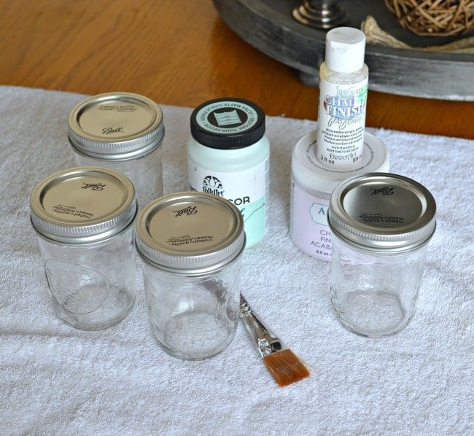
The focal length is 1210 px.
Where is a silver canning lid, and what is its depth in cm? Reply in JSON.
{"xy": [190, 232], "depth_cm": 80.9}
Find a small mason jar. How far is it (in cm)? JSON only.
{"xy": [191, 271], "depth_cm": 78.7}
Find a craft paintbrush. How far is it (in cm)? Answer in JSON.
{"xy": [272, 349], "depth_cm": 82.7}
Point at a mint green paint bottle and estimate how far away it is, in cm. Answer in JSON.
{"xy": [231, 159], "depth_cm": 87.5}
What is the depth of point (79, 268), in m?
0.867
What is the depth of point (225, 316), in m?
0.851
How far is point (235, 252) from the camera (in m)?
0.803
